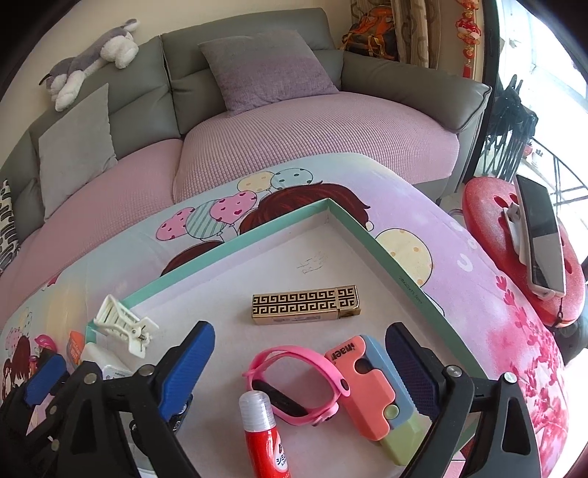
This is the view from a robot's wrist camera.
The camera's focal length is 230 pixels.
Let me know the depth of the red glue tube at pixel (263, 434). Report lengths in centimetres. 9.9 cm
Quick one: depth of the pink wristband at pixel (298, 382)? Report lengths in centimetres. 14.4 cm
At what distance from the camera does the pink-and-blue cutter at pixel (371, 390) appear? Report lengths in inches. 4.6 in
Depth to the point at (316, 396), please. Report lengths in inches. 5.4 in
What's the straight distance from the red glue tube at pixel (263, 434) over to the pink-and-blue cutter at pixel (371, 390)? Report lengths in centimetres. 7.0 cm
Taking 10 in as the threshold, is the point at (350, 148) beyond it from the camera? yes
